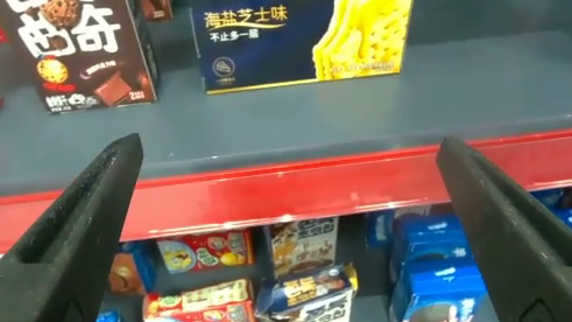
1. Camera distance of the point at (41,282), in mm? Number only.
69
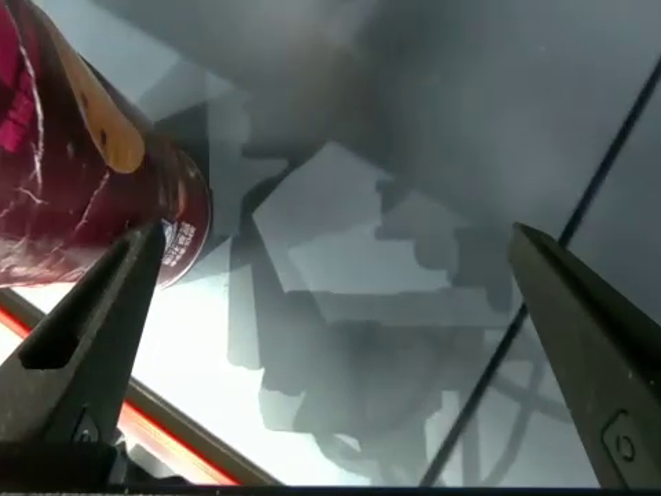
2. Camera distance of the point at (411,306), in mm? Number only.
189
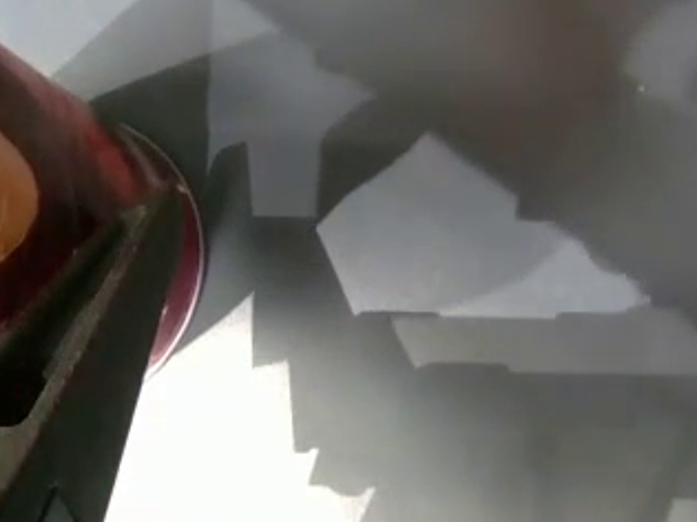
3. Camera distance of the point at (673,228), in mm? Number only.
166
